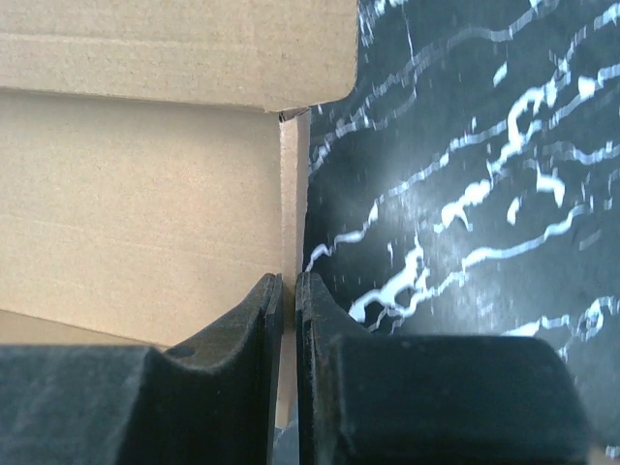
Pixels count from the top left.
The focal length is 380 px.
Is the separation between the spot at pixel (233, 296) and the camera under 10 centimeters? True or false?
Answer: false
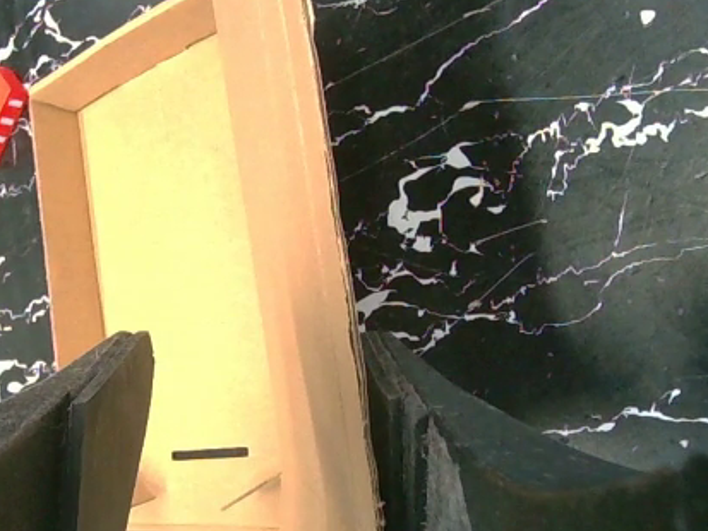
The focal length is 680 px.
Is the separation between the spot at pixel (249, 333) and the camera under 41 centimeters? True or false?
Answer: true
